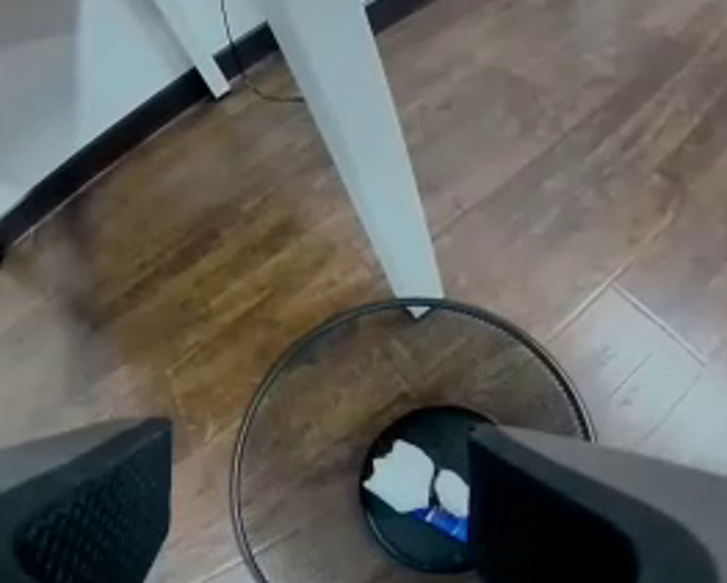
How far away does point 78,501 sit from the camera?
57mm

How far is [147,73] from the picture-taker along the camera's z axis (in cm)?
93.1

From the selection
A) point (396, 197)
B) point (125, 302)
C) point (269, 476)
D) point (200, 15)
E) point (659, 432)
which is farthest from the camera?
point (200, 15)

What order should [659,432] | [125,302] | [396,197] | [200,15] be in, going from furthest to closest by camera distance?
1. [200,15]
2. [125,302]
3. [659,432]
4. [396,197]

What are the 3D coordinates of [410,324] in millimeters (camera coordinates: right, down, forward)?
(65, 47, 585)

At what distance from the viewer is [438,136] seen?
0.738m

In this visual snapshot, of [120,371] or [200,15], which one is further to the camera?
[200,15]

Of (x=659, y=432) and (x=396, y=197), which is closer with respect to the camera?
(x=396, y=197)

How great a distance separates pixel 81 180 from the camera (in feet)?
3.357

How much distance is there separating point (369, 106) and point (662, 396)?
47.0cm

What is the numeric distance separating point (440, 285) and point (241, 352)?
0.321 metres

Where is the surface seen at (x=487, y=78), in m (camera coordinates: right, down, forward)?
(0.265, -0.431, 0.778)

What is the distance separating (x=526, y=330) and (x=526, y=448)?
49.2 centimetres

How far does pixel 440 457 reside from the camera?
479 millimetres

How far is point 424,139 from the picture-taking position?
744 mm

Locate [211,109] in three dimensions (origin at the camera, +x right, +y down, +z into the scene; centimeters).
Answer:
(-41.5, -49.5, 102.2)

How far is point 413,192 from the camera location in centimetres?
38.5

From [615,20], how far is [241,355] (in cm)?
105.8

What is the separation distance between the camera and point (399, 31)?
37.49 inches

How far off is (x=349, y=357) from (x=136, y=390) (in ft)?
1.259

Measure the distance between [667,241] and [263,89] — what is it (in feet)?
3.129

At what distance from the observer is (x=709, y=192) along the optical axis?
53.8cm

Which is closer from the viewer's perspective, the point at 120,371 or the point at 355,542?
the point at 355,542
